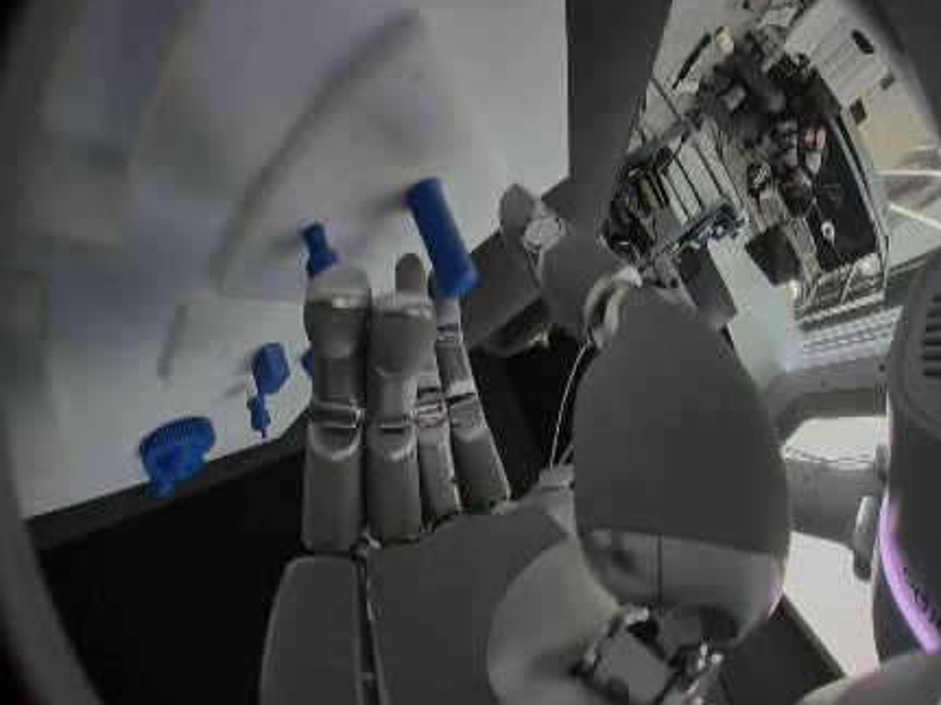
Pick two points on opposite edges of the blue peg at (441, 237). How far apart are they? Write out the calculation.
Actual size: about 4.5 cm
Edges: (419, 181), (464, 294)
Size in the image = sqrt((464 - 419)^2 + (294 - 181)^2) = 122 px
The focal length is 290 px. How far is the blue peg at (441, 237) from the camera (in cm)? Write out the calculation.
Depth = focal length * actual size / size in the image = 290 * 4.5 / 122 = 10.7 cm
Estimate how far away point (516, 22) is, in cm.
8.0
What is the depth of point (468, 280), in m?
0.116
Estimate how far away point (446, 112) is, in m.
0.096
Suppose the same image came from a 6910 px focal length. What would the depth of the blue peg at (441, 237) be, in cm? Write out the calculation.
Depth = focal length * actual size / size in the image = 6910 * 4.5 / 122 = 254.9 cm
